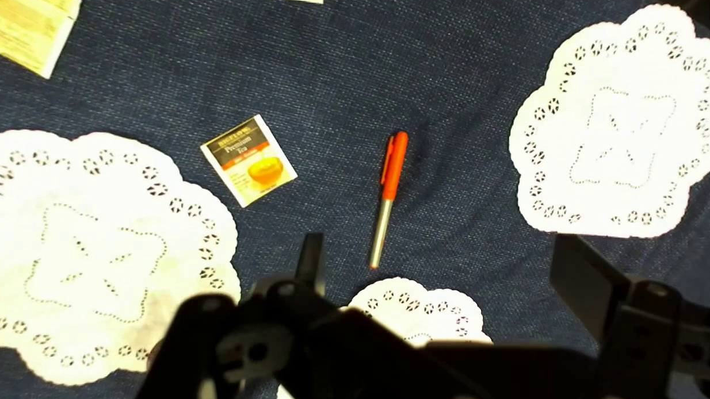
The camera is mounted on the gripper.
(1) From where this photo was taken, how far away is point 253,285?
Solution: about 404 millimetres
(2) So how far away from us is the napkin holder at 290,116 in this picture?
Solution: not found
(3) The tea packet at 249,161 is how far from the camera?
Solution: about 360 millimetres
